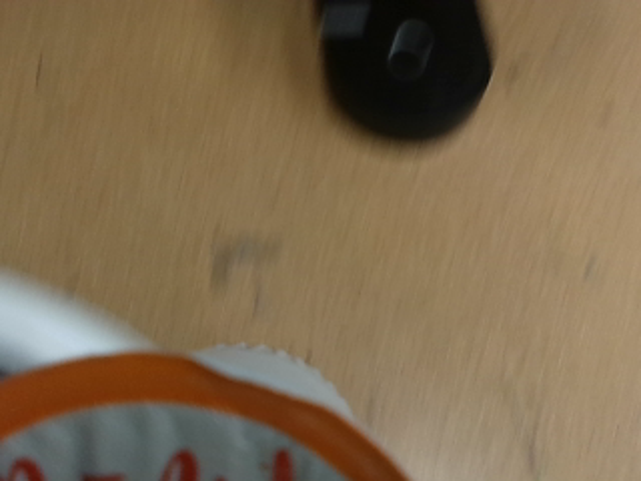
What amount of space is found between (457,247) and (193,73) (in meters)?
0.23

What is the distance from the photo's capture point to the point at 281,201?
40.9 centimetres

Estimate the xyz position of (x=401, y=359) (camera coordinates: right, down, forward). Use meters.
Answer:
(0.043, 0.073, 0.373)

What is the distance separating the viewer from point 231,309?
1.236ft

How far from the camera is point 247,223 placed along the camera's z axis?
40.1 centimetres

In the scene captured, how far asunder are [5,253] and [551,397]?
0.34 metres

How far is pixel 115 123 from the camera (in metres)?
0.42

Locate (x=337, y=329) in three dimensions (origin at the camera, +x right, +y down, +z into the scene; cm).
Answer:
(0.4, 5.5, 37.7)

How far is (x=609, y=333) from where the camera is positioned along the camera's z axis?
389 millimetres

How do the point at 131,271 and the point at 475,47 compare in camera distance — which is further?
the point at 475,47

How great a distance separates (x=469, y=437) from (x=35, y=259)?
0.28 metres

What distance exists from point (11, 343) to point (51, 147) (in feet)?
0.88

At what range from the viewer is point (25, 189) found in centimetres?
39.7

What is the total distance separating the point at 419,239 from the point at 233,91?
170mm

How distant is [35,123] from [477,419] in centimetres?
34.4

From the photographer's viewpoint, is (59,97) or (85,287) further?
(59,97)

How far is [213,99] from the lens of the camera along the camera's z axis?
43.6 cm

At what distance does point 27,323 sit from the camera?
17.9 centimetres

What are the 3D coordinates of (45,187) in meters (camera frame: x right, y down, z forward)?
(-0.184, -0.034, 0.399)

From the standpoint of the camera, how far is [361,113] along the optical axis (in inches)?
16.37

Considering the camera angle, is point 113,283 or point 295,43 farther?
point 295,43
